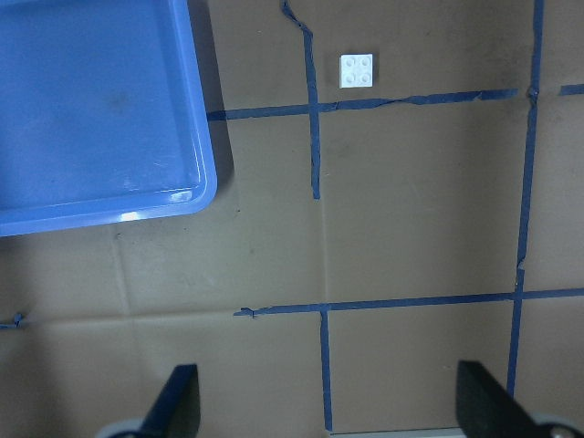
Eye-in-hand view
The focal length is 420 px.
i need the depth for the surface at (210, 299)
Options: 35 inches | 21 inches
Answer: 21 inches
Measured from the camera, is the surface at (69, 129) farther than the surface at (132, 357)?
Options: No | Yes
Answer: No
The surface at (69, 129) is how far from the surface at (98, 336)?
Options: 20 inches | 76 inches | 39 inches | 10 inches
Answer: 10 inches
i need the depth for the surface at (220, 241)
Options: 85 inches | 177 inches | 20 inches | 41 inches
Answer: 20 inches
